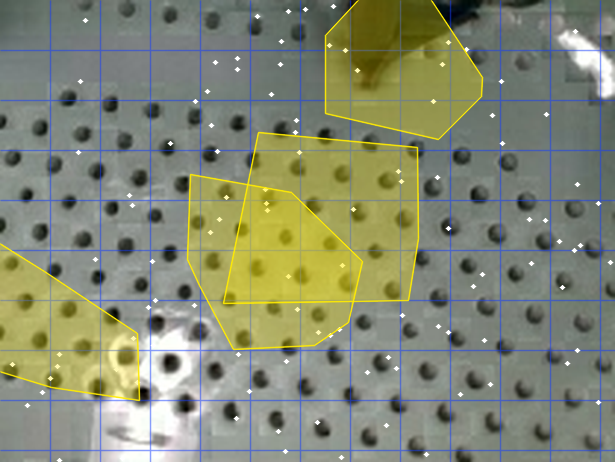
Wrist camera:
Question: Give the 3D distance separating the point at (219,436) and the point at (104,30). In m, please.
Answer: 0.082 metres.

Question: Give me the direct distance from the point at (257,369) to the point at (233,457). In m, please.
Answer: 0.017 metres.

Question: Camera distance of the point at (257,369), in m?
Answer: 0.175 metres.

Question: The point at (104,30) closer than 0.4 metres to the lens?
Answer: Yes.

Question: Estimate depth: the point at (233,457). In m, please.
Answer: 0.175 metres.

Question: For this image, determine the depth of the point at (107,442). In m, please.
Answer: 0.175 metres.

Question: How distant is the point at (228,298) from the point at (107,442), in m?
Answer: 0.035 metres.

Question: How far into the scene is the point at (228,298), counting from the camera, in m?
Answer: 0.178 metres.

